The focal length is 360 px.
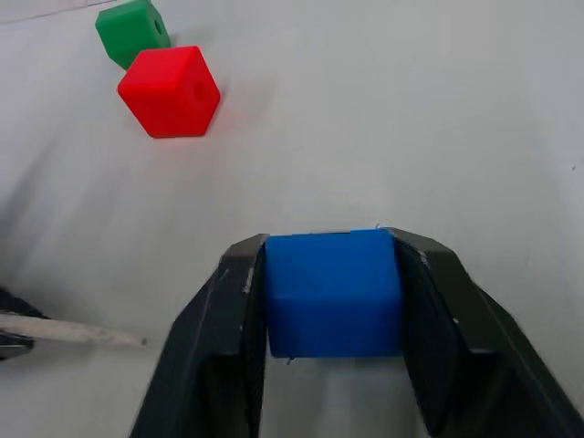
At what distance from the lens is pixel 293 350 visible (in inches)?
3.22

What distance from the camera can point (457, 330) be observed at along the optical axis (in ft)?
0.192

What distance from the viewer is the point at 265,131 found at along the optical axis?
15.7 cm

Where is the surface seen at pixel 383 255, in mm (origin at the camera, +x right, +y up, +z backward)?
(21, -9, -80)

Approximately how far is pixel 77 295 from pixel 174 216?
1.73 inches

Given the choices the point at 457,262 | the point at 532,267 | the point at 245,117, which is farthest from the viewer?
the point at 245,117

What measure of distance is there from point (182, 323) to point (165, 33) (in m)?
0.200

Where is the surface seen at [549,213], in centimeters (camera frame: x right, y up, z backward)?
(7.9, 0.1, -10.8)

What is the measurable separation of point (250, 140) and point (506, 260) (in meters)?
0.107

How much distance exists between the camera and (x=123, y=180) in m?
0.162

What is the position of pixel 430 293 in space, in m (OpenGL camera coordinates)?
(0.025, -0.014, -0.065)

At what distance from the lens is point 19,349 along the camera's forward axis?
0.319 feet

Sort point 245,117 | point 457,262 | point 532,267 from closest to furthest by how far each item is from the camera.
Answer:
point 457,262, point 532,267, point 245,117

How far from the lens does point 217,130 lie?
0.166m

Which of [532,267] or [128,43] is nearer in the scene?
[532,267]

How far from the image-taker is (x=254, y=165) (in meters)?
0.147

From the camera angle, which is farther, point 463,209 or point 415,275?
point 463,209

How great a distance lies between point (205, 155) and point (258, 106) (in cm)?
3.5

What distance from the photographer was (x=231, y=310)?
0.063 m

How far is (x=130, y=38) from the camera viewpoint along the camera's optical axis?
194 mm

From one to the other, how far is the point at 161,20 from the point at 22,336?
181 millimetres

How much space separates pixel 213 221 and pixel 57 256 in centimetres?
6.8

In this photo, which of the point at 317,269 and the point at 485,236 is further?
the point at 485,236
